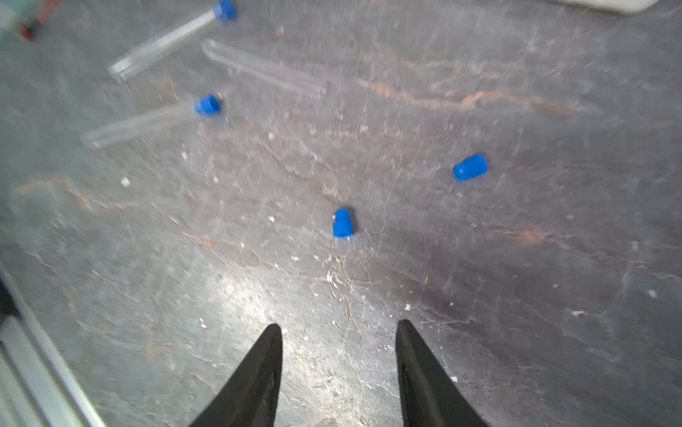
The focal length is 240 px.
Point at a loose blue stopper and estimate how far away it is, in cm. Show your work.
Pixel: (342, 222)
Endpoints: (342, 207), (342, 237)
Size in pixels = 237 - 207 = 30 px
True size: about 2.3 cm
Distance = focal length * true size / size in pixels = 240 * 2.3 / 30 = 18.4 cm
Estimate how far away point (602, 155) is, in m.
0.181
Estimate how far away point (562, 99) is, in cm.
19.4
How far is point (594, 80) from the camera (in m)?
0.193
